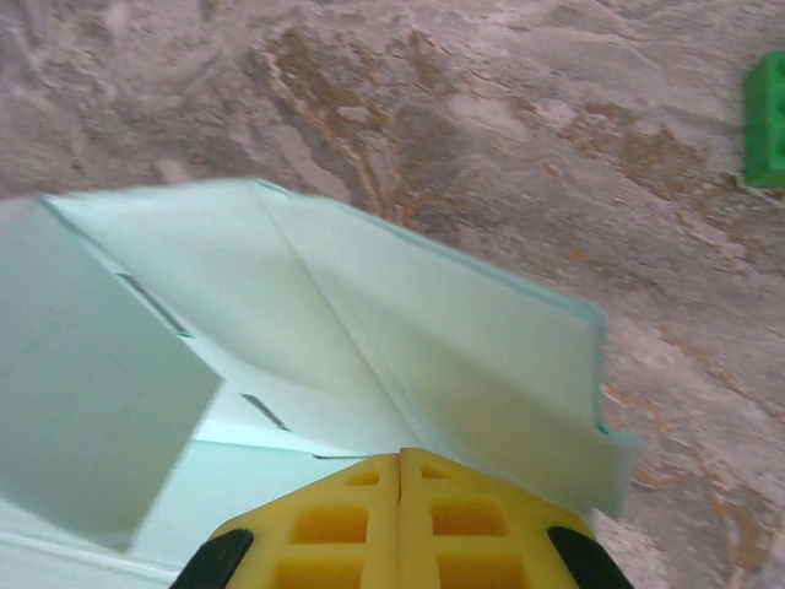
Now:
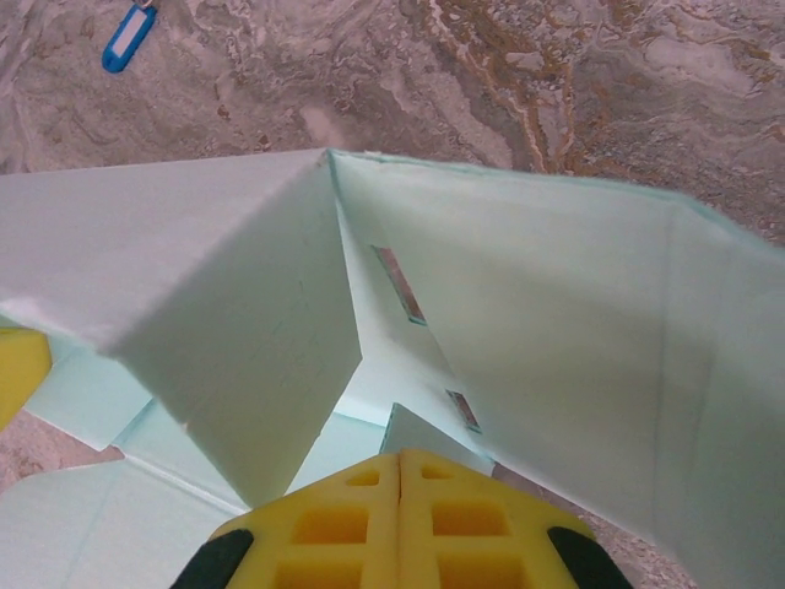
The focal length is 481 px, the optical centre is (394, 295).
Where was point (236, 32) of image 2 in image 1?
[85, 89]
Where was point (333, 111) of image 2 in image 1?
[187, 162]
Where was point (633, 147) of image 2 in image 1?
[446, 183]
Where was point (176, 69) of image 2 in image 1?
[22, 125]
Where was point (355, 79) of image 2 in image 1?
[206, 132]
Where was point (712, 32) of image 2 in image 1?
[494, 90]
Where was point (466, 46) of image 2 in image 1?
[304, 101]
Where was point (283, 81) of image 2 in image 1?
[138, 136]
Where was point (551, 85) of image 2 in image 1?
[377, 134]
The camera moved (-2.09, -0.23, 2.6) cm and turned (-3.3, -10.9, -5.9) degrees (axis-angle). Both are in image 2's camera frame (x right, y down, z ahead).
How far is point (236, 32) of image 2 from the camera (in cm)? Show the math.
Match in image 1: (85, 89)
Lens distortion: small
With the camera's turn undone = (85, 89) rotated by (3.3, 10.9, 5.9) degrees = (217, 52)
Disparity in y = 52 − 32 = 20 px
Pixels from centre = 52 − 295 = -243 px
Depth = (focal length × move down − pixels from centre × move ahead) / disparity = (481 × (-0.23) − (-243) × 2.6) / 20 = (-110.63 − (-631.8)) / 20 = 521.17 / 20 = 26.1 cm
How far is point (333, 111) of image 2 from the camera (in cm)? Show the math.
Match in image 1: (187, 162)
Lens distortion: small
With the camera's turn undone = (187, 162) rotated by (3.3, 10.9, 5.9) degrees = (301, 125)
Disparity in x = 301 − 333 = -32 px
Pixels from centre = 301 − 394 = -93 px
Depth = (focal length × move right − pixels from centre × move ahead) / disparity = (481 × (-2.09) − (-93) × 2.6) / (-32) = (-1005.29 − (-241.8)) / (-32) = -763.49 / (-32) = 23.9 cm
